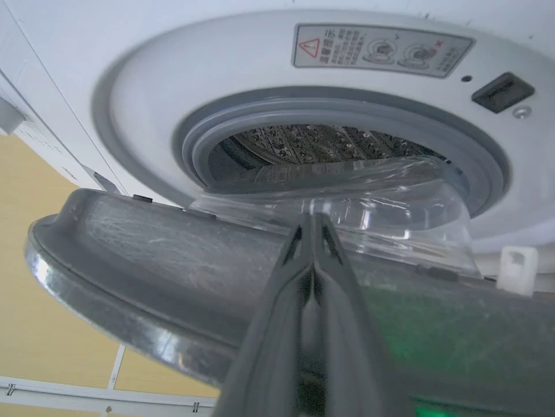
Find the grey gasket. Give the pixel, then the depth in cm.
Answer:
[344,106], 17.3 cm

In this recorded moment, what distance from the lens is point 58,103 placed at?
0.23 metres

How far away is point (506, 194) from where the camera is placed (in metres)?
0.24

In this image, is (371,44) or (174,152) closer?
(371,44)

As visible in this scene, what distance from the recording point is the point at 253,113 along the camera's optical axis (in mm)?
197

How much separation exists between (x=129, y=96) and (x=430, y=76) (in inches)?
7.86

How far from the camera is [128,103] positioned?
22.3 centimetres

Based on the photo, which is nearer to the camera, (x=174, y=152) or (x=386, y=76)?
(x=386, y=76)

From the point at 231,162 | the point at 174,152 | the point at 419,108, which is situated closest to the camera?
the point at 419,108

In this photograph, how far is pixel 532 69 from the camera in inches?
4.62

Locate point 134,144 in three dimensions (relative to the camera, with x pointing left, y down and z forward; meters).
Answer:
(0.140, -0.064, 0.296)

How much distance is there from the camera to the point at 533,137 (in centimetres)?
16.3

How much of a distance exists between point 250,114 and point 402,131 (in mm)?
105

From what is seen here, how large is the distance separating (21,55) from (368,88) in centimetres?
21.0

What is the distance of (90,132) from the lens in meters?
0.26

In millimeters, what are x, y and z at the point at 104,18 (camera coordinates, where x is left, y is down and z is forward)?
(78, -86, 133)

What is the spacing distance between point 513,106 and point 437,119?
4.1 cm

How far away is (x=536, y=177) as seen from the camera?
8.07 inches
